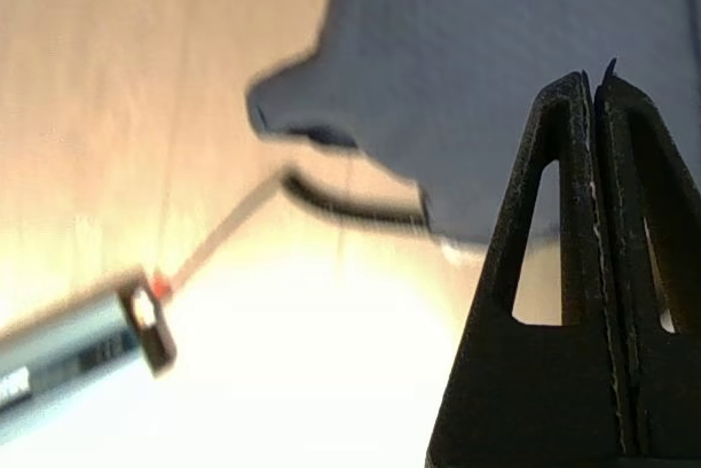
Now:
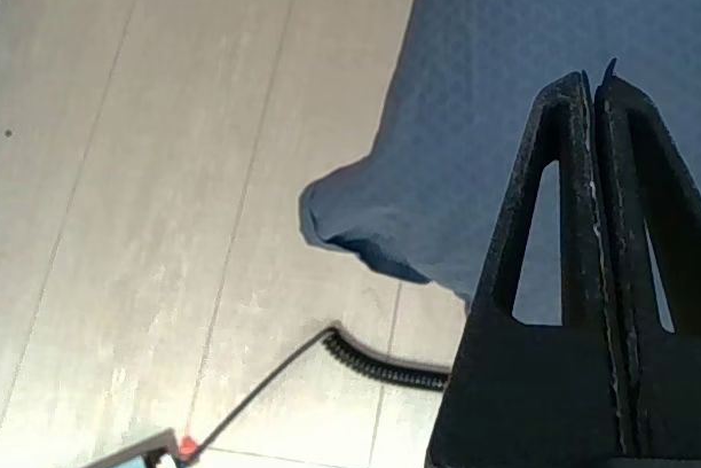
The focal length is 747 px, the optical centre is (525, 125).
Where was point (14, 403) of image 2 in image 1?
out of view
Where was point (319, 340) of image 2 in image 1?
[277, 179]
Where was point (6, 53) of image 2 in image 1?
out of view
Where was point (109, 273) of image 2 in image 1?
[56, 124]
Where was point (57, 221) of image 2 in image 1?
out of view
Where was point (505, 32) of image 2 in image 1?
out of view
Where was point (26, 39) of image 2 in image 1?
out of view
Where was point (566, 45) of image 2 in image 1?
out of view
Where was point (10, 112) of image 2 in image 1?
out of view
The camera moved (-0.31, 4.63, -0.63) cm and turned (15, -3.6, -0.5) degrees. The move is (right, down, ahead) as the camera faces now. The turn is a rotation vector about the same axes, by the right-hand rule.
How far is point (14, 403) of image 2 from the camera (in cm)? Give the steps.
In image 1: out of view, so can't triangulate
Estimated depth ~ 82.3 cm
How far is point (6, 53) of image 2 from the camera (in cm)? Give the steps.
In image 1: out of view, so can't triangulate
Estimated depth ~ 92.2 cm
